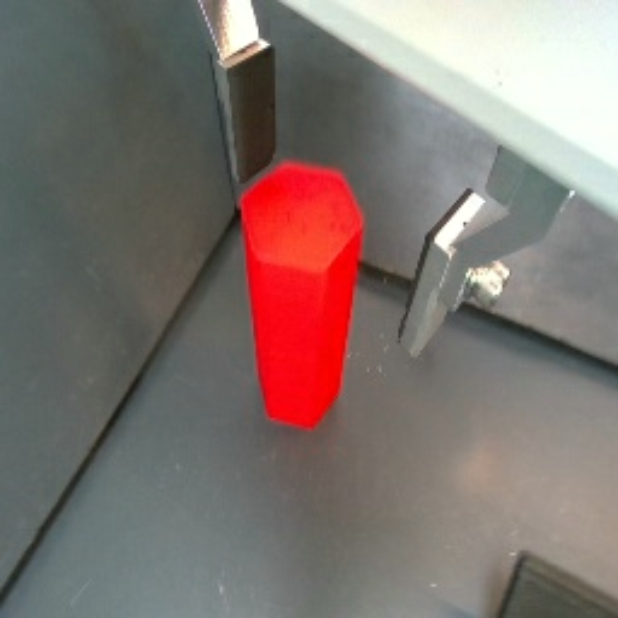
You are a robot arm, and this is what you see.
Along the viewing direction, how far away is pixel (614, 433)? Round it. 22cm
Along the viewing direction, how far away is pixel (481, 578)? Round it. 18cm
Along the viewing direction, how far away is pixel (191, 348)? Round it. 24cm
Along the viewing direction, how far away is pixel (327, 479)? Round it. 20cm
